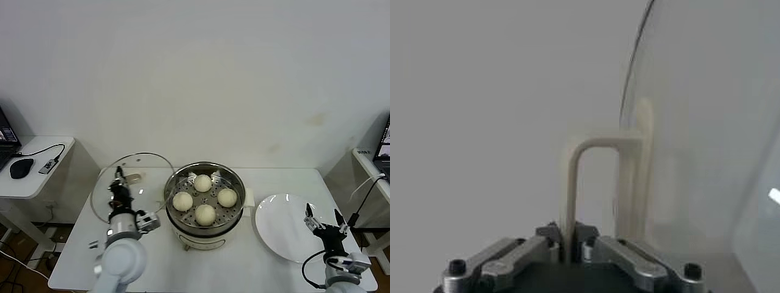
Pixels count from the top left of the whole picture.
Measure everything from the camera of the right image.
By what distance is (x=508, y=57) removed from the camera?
0.50m

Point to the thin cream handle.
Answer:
(570, 181)

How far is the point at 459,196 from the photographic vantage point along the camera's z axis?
23.16 inches

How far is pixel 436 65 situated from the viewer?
1.645ft

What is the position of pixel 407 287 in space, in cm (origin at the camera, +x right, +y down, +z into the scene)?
(-32.3, 25.6, 62.5)

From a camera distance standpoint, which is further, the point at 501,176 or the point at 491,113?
the point at 501,176

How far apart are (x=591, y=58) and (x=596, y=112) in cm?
8.3

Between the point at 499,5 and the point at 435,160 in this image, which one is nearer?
the point at 499,5

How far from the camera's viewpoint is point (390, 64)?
49.4 cm

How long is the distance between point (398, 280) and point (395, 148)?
25.5 cm

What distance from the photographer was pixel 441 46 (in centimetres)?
48.9

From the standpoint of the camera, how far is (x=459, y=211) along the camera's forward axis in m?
0.60

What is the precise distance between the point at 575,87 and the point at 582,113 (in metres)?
0.04

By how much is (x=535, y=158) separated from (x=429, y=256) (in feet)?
0.87

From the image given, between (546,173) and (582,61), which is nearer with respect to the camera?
(582,61)

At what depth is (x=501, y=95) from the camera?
529 mm

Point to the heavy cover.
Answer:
(723, 113)

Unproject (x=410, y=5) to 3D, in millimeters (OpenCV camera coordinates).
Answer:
(-238, -192, 461)

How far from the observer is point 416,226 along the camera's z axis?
0.59 meters
